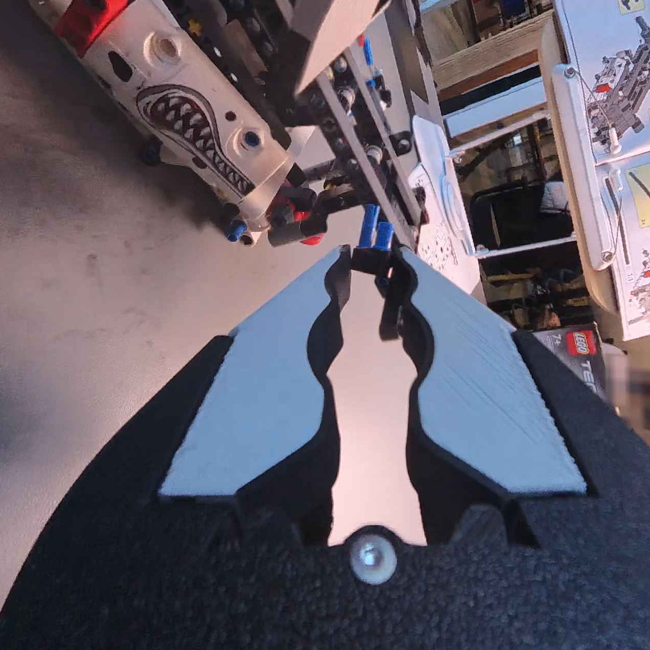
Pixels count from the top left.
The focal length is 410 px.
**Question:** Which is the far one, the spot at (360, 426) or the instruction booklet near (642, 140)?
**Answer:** The instruction booklet near (642, 140) is the more distant one.

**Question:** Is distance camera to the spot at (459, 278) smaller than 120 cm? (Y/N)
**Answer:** Y

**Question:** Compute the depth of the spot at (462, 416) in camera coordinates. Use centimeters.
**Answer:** The depth is 7.4 cm.

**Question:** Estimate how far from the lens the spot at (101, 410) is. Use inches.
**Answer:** Maybe 5.2 in.

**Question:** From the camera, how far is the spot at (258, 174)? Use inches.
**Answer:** I'd say 5.2 in.

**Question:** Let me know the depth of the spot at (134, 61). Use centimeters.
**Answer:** Roughly 11.4 cm.

